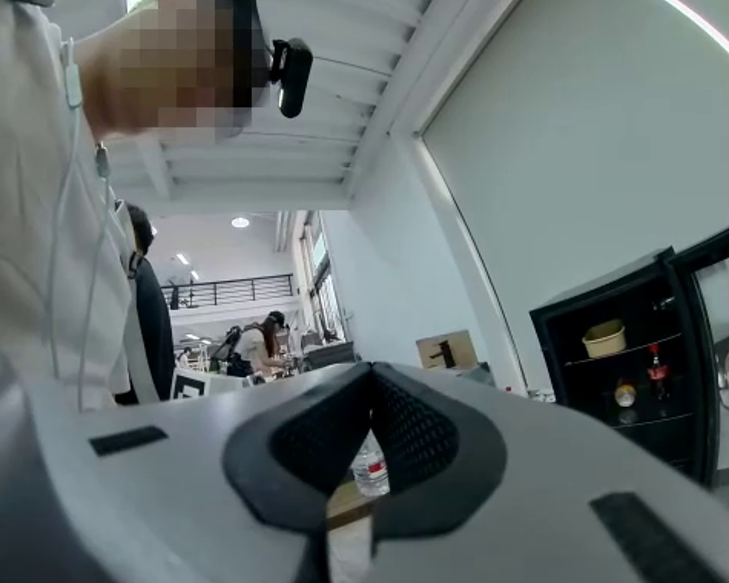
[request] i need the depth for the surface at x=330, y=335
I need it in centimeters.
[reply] Roughly 343.8 cm.
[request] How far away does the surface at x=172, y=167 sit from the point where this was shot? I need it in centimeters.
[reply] Approximately 174.1 cm.
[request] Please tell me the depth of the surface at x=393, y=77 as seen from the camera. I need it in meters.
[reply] Approximately 1.354 m.
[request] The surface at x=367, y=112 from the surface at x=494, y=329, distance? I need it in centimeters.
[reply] Close to 203.4 cm.
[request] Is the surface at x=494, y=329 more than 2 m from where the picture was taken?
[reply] No
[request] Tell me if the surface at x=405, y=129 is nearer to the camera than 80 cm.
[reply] No
